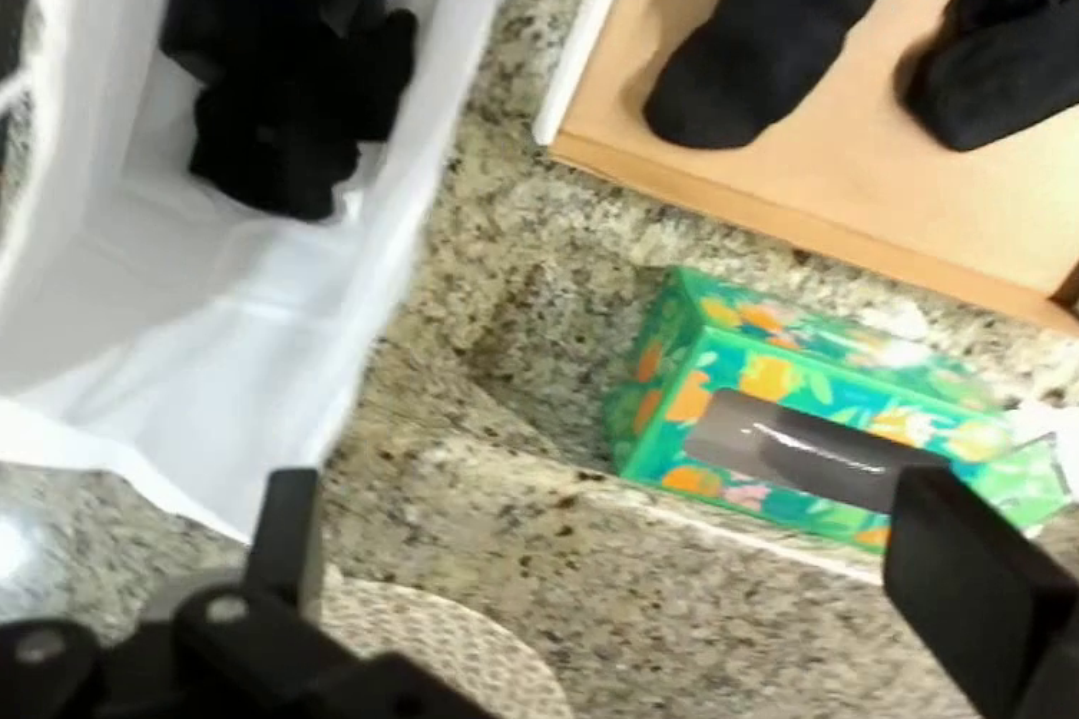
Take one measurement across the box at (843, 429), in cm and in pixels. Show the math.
True size ≈ 14.2 cm
Edge pixels: (810, 531), (875, 331)
Apparent size = √((875 - 810)² + (531 - 331)²) = 210 px
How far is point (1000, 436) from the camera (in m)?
0.67
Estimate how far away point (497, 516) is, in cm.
67.2
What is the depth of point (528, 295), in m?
0.72
